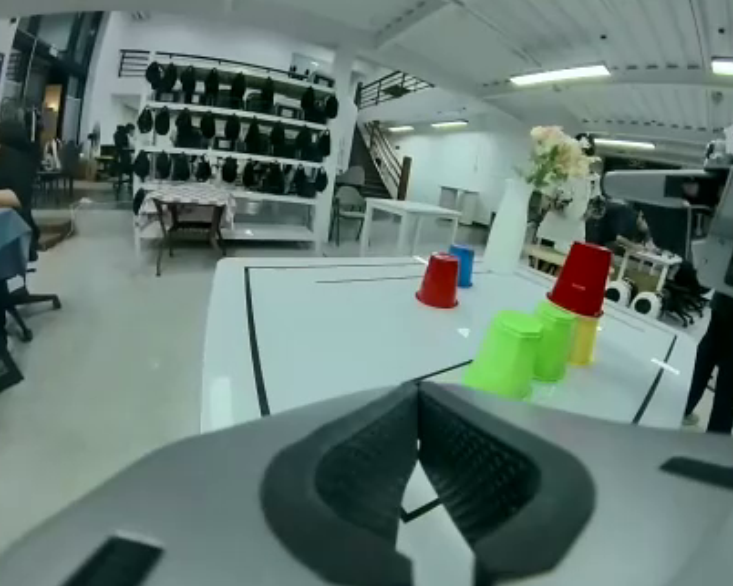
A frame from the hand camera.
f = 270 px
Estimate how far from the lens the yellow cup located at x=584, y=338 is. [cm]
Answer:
27.9 cm.
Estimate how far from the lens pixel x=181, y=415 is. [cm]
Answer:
108.1 cm.
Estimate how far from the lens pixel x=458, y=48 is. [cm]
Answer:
255.4 cm.
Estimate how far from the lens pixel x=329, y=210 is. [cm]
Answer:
347.6 cm.
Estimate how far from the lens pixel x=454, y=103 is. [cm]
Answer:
415.9 cm.
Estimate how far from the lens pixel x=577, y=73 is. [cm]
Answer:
168.5 cm.
